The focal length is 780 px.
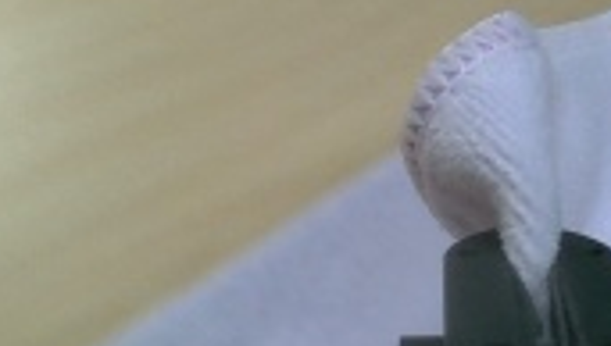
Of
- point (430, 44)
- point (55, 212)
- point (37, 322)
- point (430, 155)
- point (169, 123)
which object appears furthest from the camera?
point (430, 44)

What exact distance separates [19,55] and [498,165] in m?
0.27

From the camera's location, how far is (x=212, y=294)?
0.25 m

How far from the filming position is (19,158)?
294 millimetres

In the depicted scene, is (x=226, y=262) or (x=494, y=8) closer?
(x=226, y=262)

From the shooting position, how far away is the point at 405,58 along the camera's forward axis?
372mm

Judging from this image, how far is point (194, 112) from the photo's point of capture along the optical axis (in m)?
0.32

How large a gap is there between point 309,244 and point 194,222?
0.133ft

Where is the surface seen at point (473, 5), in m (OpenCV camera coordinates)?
(0.091, -0.090, 0.417)

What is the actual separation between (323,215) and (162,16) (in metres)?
0.14

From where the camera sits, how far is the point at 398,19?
1.299ft

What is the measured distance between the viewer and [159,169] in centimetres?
29.8

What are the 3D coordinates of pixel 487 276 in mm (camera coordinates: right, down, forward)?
(23, 13, 93)

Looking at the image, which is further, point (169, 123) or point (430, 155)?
point (169, 123)

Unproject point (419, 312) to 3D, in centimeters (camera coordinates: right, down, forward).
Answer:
(4.0, 4.8, 26.4)

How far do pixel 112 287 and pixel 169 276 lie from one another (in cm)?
1.8

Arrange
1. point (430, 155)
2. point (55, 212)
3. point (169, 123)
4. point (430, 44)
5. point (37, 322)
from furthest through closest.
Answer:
1. point (430, 44)
2. point (169, 123)
3. point (55, 212)
4. point (37, 322)
5. point (430, 155)

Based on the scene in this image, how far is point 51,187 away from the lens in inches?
11.27

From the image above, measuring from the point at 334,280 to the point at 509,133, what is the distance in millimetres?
167

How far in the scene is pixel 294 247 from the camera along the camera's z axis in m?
0.27

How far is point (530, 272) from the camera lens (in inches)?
3.83

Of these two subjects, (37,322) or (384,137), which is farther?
(384,137)

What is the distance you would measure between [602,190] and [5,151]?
0.713ft
